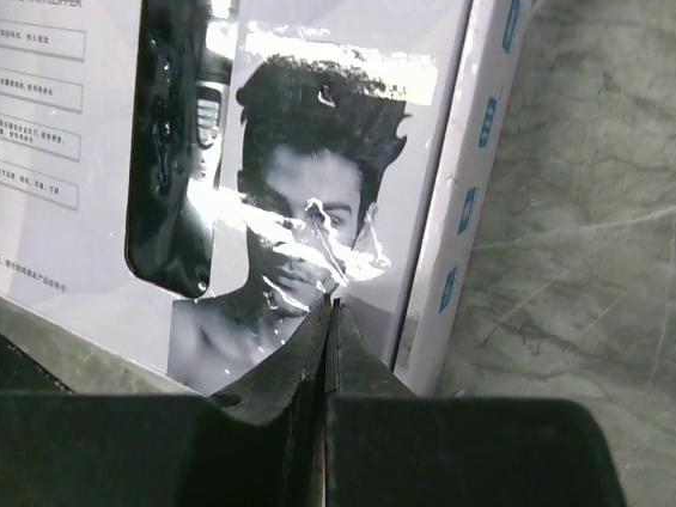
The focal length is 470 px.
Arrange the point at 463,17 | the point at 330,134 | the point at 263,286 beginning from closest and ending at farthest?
1. the point at 463,17
2. the point at 330,134
3. the point at 263,286

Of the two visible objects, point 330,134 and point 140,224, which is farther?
point 140,224

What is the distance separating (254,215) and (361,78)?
2.30 inches

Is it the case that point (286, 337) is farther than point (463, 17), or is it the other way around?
point (286, 337)

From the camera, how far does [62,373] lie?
37.1 cm

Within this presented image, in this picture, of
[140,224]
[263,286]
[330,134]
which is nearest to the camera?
[330,134]

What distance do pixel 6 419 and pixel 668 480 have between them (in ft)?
0.719

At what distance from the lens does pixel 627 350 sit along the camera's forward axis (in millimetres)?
173

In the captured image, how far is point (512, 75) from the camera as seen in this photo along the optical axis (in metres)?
0.169

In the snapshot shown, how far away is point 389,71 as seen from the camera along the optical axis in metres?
0.134

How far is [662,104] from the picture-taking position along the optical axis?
0.504ft

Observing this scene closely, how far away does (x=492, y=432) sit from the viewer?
3.2cm

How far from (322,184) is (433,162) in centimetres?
3.6

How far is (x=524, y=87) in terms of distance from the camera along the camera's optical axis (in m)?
0.173

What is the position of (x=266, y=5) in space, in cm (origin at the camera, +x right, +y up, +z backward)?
(-2.3, 7.9, -14.9)

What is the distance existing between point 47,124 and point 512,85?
19.4 cm

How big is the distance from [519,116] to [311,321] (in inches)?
4.50

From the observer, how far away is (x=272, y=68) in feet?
0.498

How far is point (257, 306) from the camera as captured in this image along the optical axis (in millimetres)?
168

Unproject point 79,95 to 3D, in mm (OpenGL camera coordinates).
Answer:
(-106, 65, -194)

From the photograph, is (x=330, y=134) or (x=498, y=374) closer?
(x=330, y=134)

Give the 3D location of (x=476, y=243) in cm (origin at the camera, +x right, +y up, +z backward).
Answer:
(5.7, 0.4, -19.3)

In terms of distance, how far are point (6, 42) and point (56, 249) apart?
0.094 metres
